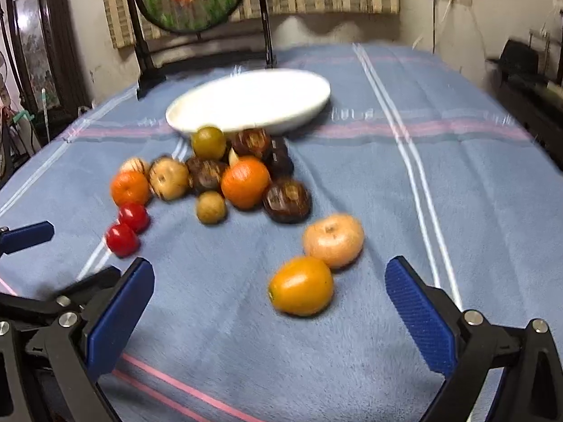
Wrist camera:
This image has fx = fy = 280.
When the yellow-orange fruit located at (300, 286) and the pale peach-coloured fruit located at (333, 239) are compared by distance to the camera, the closer is the yellow-orange fruit.
